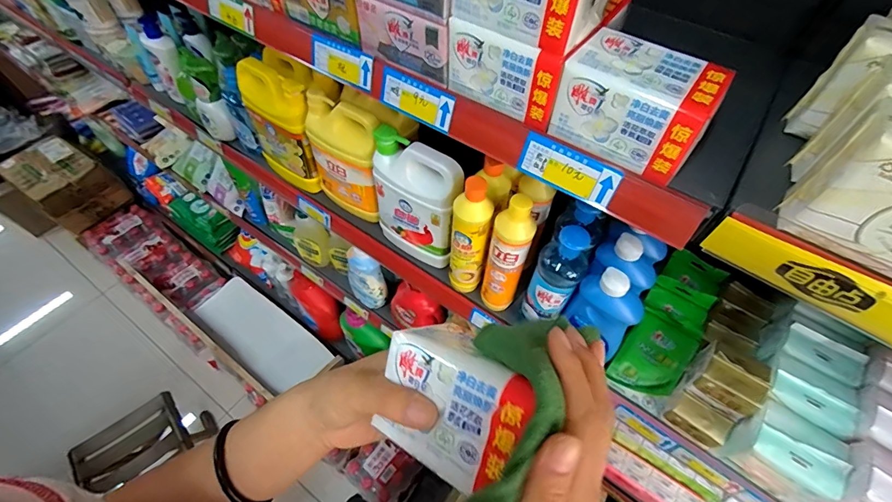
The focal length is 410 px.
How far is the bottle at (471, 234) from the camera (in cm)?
59.8
